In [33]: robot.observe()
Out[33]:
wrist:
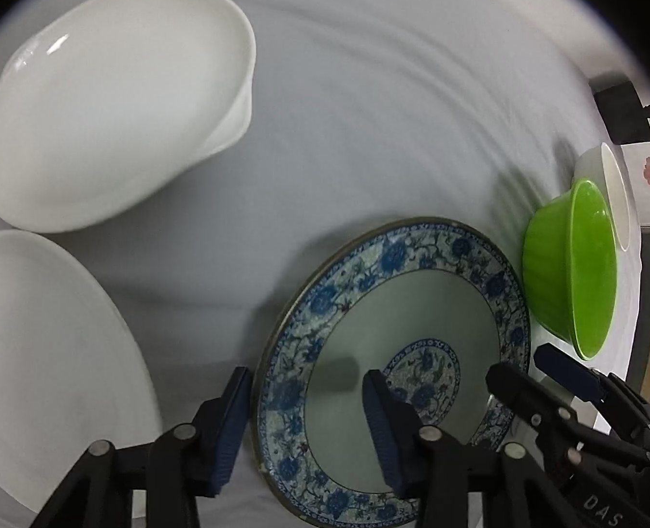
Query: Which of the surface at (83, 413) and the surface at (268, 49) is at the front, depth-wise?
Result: The surface at (83, 413)
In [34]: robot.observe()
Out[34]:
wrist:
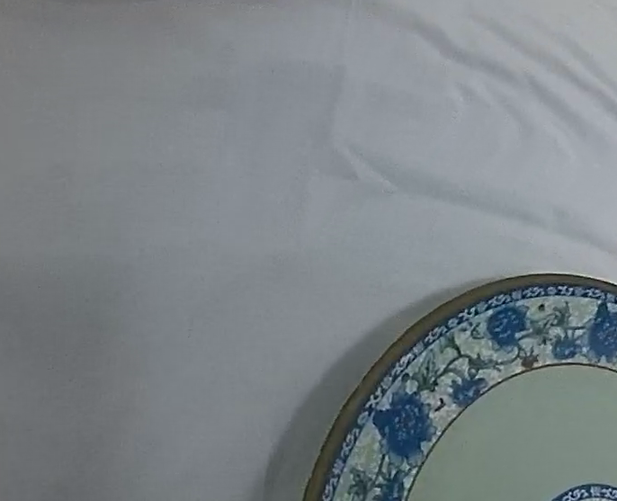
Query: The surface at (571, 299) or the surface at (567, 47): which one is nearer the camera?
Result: The surface at (571, 299)
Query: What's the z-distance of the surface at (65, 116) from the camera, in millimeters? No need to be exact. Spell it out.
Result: One hundred fifty-eight millimetres
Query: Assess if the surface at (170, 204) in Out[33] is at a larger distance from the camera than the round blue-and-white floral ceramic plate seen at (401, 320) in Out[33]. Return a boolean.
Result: False
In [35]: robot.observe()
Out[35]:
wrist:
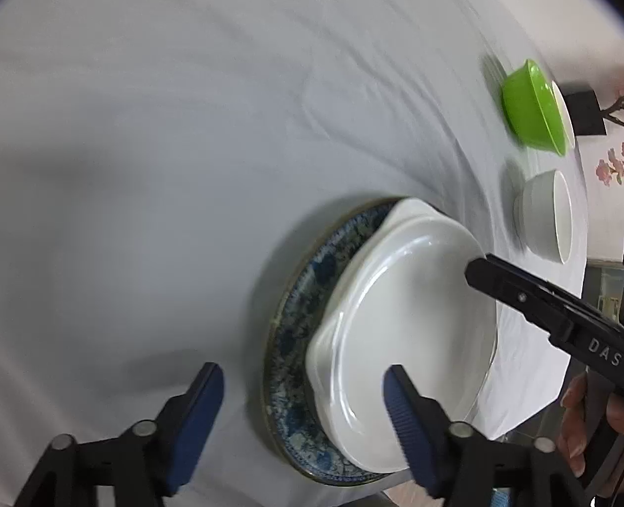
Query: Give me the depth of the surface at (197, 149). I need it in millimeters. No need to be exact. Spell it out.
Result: One hundred twenty-six millimetres
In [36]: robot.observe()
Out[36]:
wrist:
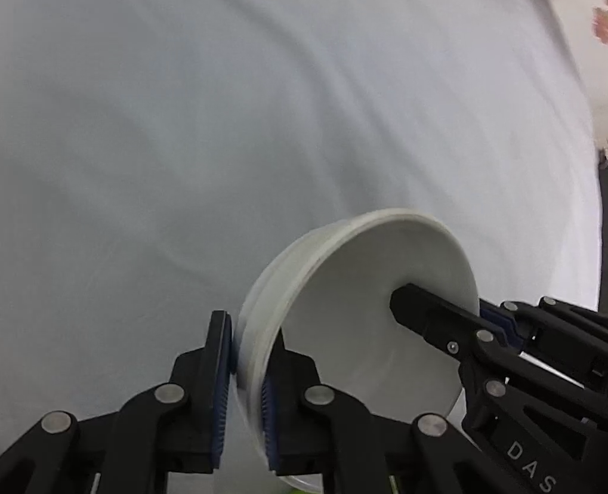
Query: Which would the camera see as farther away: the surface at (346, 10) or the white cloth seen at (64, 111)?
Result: The surface at (346, 10)
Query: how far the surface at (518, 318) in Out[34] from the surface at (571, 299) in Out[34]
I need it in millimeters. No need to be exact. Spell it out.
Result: Twenty millimetres
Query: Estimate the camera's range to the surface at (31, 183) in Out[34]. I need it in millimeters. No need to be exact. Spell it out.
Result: One hundred forty-nine millimetres
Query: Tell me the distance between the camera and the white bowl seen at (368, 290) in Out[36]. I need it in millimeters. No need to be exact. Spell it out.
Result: One hundred sixty-five millimetres
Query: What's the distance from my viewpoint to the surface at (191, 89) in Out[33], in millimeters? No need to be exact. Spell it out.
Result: One hundred fourteen millimetres
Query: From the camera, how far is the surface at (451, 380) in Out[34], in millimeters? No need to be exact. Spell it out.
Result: One hundred thirty-two millimetres
